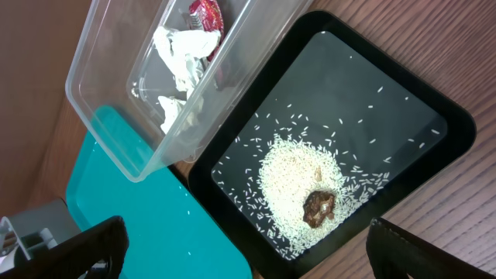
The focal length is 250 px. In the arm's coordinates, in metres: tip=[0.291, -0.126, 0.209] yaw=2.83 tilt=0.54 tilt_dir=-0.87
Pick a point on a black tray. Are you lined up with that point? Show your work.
Black tray: pixel (450, 119)
Where the gripper would land: (333, 144)
Offset right in the picture ≈ 0.103 m
Offset up in the picture ≈ 0.033 m
Picture right, in the arm's axes = (cos(yaw), sin(yaw)) = (cos(2.83), sin(2.83)) = (-0.952, 0.307)
Picture up, in the arm's axes = (-sin(yaw), cos(yaw)) = (-0.307, -0.952)
Move = offset right × picture right + offset up × picture up = 0.103 × (-0.952, 0.307) + 0.033 × (-0.307, -0.952) = (-0.108, 0.000) m
New position = tip + move = (0.291, -0.126) + (-0.108, 0.000) = (0.183, -0.126) m
Length of the move = √((-0.108)² + 0.000²) = 0.108 m
Lined up (within 0.02 m)? 0.108 ≥ 0.02, so no
